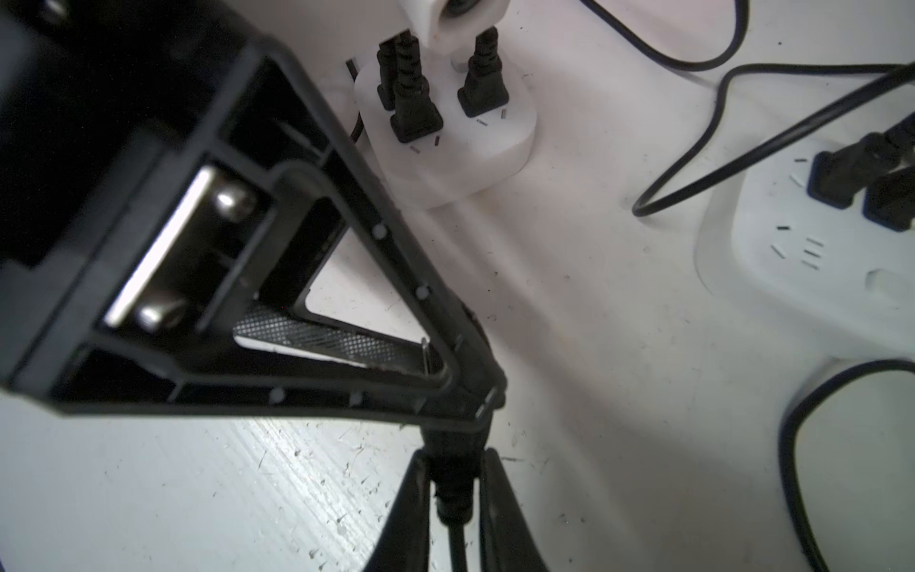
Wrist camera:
**What lateral offset separates the black plug at column 484, row 94 from the gripper's fingertips in cm?**
Right by 1.4 cm

**Sideways move to line up with the white power strip at column 808, row 265, please. (in cm)**
Right by 16.6 cm

**Project the fingertip-to-black plug at column 484, row 94 vector onto the approach axis: how long is it in cm?**
13.9 cm

**How far is the white power strip at column 808, row 265 beyond where the jaws currently end, along the gripper axis in cm?**
7.8 cm

